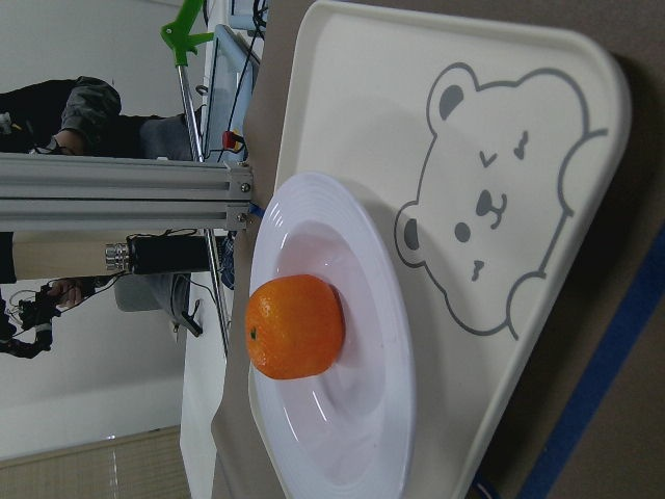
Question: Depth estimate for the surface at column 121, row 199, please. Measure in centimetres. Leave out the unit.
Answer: 44.0

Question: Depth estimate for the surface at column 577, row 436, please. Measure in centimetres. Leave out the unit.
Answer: 17.6

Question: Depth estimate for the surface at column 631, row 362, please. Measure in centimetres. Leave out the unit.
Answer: 15.7

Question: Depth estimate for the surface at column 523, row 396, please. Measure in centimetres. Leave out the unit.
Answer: 19.8

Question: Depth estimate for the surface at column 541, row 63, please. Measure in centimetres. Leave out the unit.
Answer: 18.2

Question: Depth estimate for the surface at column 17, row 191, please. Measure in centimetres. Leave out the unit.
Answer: 39.7

